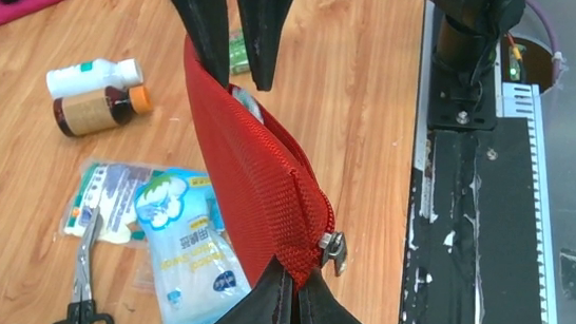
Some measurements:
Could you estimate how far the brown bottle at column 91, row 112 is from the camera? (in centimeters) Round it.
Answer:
49 cm
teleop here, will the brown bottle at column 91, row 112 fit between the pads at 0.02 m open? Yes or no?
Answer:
no
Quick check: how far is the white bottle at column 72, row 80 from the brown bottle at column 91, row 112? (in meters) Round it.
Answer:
0.05 m
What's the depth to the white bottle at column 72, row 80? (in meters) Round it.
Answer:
0.51 m
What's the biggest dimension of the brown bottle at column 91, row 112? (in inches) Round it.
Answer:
4 in
